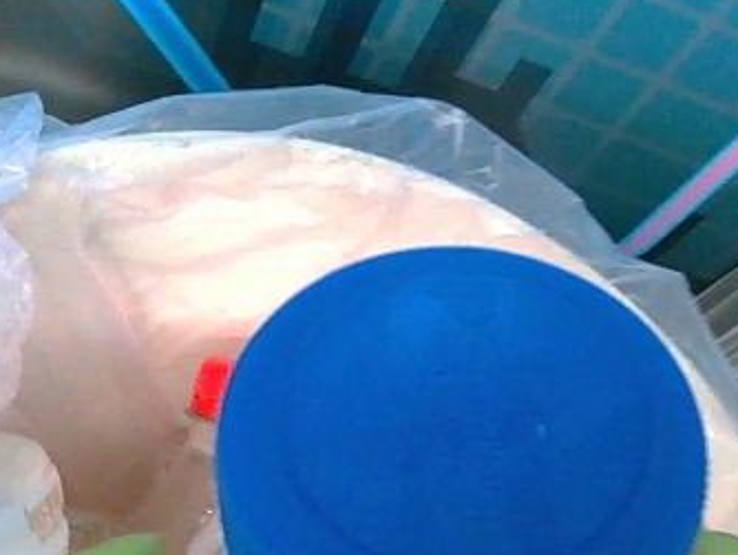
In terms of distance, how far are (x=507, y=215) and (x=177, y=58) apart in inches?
7.68

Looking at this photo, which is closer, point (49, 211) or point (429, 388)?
point (429, 388)

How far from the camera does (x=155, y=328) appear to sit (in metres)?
0.27

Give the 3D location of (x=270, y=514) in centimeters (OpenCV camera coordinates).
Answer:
(-0.8, 1.9, 6.9)

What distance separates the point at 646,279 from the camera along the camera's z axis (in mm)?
233

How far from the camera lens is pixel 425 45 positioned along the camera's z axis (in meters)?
0.36

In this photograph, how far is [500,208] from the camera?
24.1 cm

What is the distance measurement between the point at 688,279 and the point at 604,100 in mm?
152

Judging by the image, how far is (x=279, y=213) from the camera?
0.25 meters

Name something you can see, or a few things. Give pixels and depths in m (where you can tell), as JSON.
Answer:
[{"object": "red cap", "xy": [208, 383]}, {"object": "blue-capped bottle", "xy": [458, 498], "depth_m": 0.070}]

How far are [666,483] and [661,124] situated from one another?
0.34 metres

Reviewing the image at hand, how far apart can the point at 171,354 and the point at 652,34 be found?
0.734 feet

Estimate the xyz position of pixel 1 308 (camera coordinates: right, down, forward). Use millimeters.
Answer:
(-81, 7, 194)

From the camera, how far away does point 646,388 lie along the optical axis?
0.249 ft

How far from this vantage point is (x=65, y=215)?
205 mm

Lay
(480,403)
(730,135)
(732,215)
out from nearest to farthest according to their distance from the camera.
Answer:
(480,403) → (730,135) → (732,215)

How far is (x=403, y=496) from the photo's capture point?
0.231 ft

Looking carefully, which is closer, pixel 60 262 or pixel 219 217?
pixel 60 262
